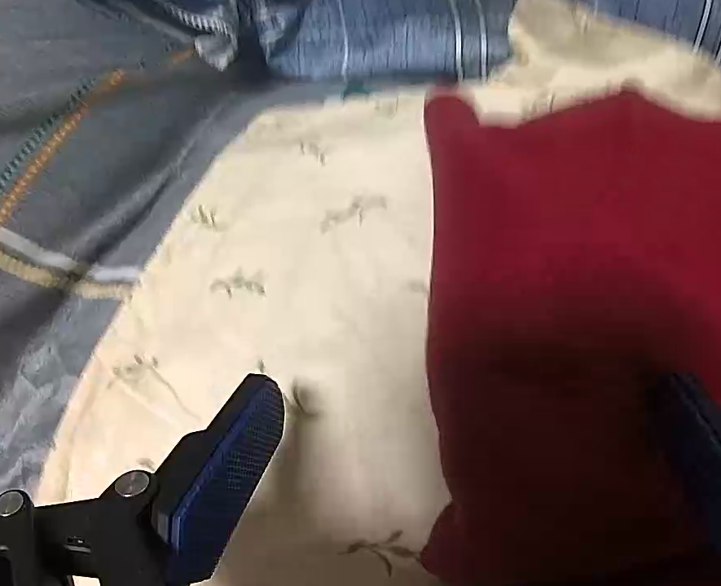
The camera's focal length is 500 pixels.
(1) Judging by depth only, is the spot at pixel (265,423) nearer to the viewer than the spot at pixel (43,129)?
A) Yes
B) No
Solution: A)
(2) closer one? the spot at pixel (261,563) / the spot at pixel (151,90)
A) the spot at pixel (151,90)
B) the spot at pixel (261,563)
Solution: B)
(3) I'd like to know the distance between the spot at pixel (265,423) and the spot at pixel (261,563).
A) 0.022 m
B) 0.006 m
C) 0.042 m
D) 0.012 m
Solution: C)
(4) distance from camera to the spot at pixel (349,522)?
A) 0.123 m
B) 0.027 m
C) 0.057 m
Solution: A)
(5) Roughly how far is the spot at pixel (375,224) from the spot at pixel (151,90) in the actual scene?
A) 0.638 m
B) 0.157 m
C) 1.284 m
D) 0.317 m
Solution: B)
(6) What depth does the camera see the spot at pixel (375,224) at?
A) 0.183 m
B) 0.086 m
Solution: A)
(7) Let me know the depth of the spot at pixel (520,375).
A) 0.066 m
B) 0.127 m
Solution: B)
(8) Please give distance of the spot at pixel (43,129) from the spot at pixel (349,522).
A) 0.117 m
B) 0.214 m
Solution: B)
